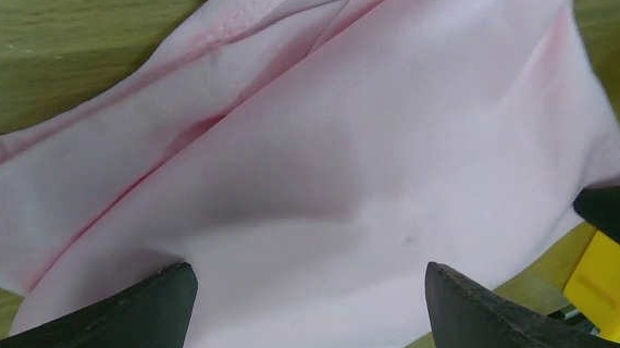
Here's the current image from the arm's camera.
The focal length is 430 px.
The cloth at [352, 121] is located 5 cm from the end effector's fingertips.
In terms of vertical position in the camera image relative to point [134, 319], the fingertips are further up.
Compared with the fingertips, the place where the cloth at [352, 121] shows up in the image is higher.
